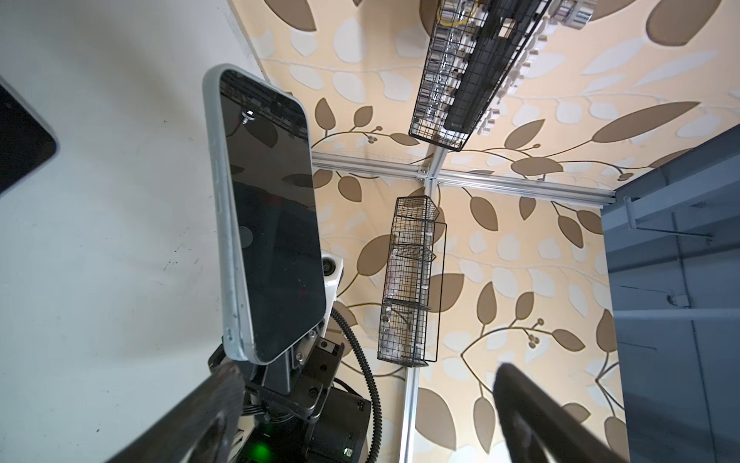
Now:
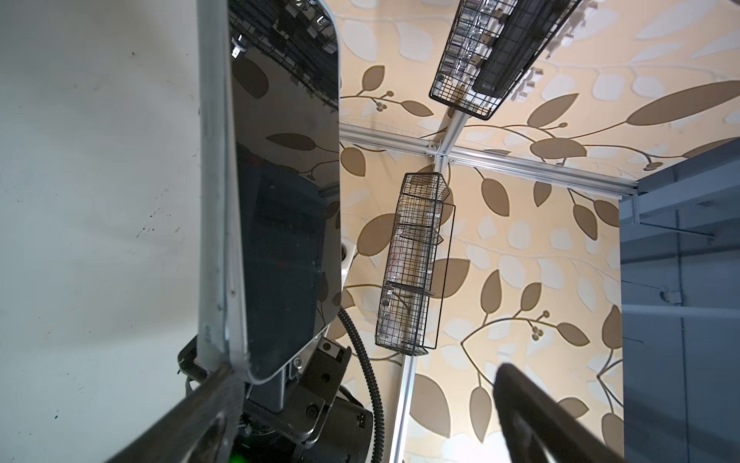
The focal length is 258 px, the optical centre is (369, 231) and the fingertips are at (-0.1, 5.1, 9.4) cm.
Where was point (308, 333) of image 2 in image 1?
[301, 329]
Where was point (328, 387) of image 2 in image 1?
[325, 375]
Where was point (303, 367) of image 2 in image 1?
[304, 360]
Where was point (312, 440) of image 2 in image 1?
[315, 415]
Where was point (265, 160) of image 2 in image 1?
[281, 197]
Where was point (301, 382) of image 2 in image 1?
[303, 372]
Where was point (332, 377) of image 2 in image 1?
[329, 367]
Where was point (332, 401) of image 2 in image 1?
[329, 385]
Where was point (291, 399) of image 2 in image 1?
[296, 385]
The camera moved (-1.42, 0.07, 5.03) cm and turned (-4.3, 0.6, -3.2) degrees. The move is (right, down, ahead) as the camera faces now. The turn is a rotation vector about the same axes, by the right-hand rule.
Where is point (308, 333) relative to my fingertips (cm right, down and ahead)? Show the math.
Same point in image 1: (301, 329)
Lens distortion: small, but non-square pixels can throw off triangulation
Depth by eye ≈ 13.0 cm
Right of the camera ≈ -3.1 cm
Down from the camera ≈ 4.8 cm
From the fingertips = (right, down, depth) - fingertips = (-3.1, 4.8, 13.0) - (-0.1, 5.1, 9.4) = (-3.0, -0.3, 3.6) cm
Between the fingers? no
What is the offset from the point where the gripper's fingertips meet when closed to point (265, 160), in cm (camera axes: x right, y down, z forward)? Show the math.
Same point in image 1: (281, 197)
Lens distortion: small, but non-square pixels can throw off triangulation
Depth by eye ≈ 10.0 cm
Right of the camera ≈ -4.0 cm
Down from the camera ≈ -2.6 cm
From the fingertips = (right, down, depth) - fingertips = (-4.0, -2.6, 10.0) - (-0.1, 5.1, 9.4) = (-3.9, -7.7, 0.6) cm
Between the fingers? no
